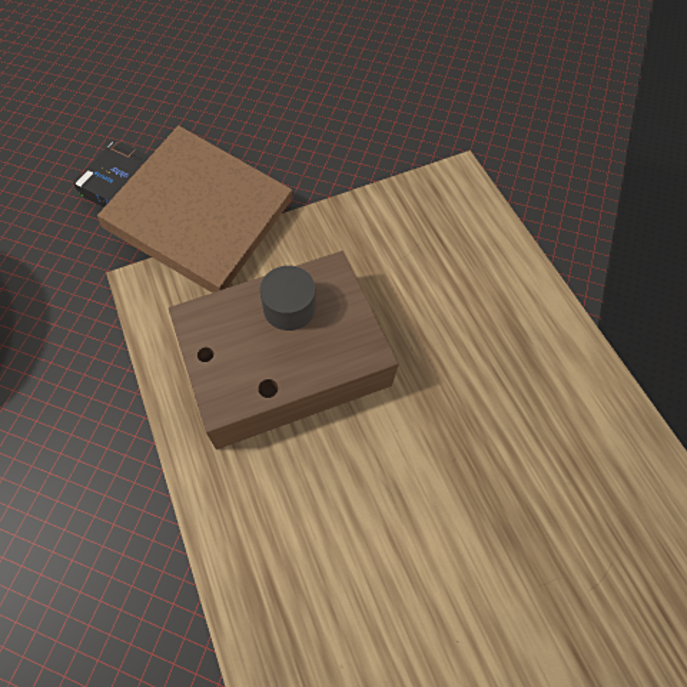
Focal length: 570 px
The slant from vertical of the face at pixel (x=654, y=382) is 90°.
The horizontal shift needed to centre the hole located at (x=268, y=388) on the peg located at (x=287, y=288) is 2 in.
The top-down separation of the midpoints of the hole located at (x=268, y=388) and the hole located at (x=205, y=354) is 2 in.
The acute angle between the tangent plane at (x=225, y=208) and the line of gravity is 80°.
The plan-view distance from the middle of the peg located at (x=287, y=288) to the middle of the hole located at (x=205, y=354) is 2 in.
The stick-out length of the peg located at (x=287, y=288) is 1 in.
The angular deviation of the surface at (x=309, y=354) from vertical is 90°.
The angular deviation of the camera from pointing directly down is 26°.
